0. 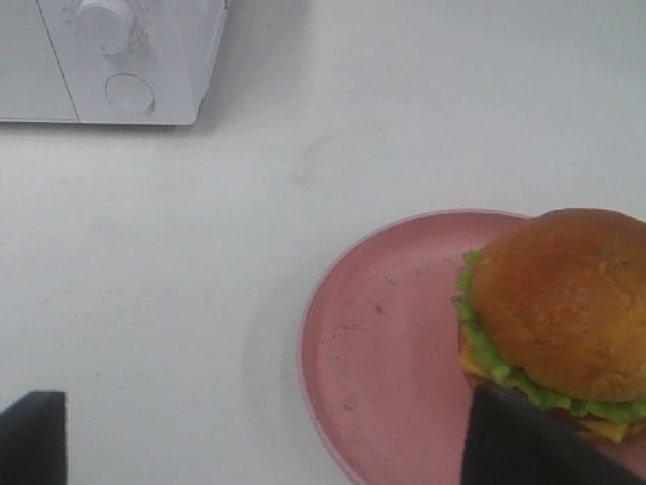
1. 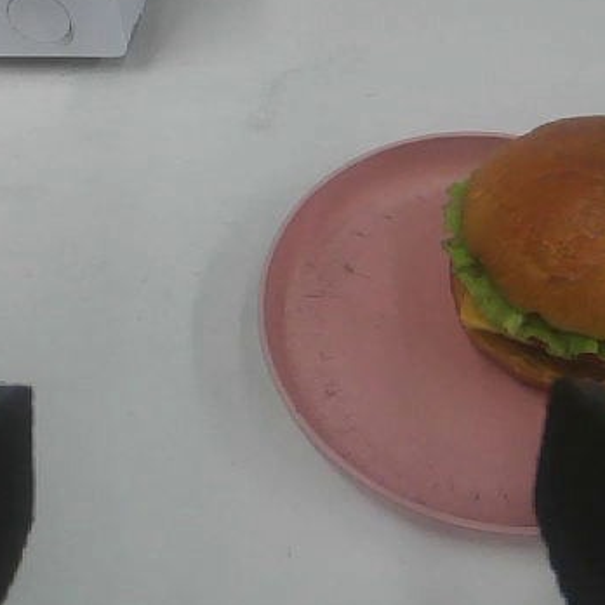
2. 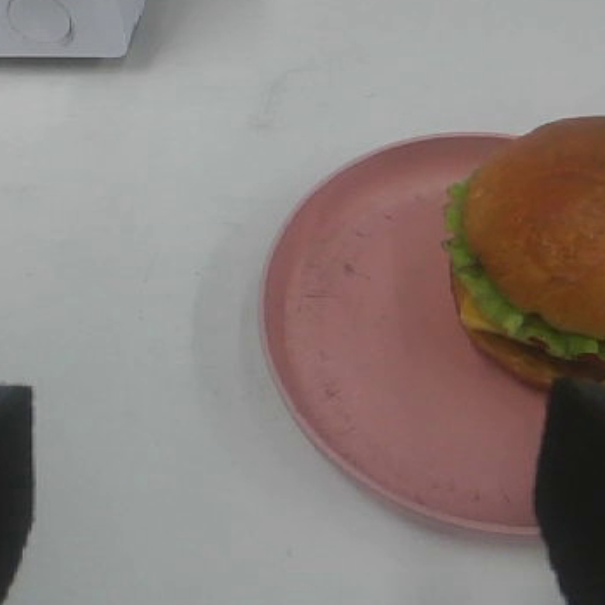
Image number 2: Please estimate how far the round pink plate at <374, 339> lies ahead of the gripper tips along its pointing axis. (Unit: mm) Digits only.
253
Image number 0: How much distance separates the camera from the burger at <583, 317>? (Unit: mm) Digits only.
306
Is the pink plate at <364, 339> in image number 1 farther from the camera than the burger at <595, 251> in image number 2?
yes
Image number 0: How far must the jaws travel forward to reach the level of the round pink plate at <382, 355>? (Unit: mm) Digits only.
251
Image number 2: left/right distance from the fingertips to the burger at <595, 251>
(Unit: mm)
118 right
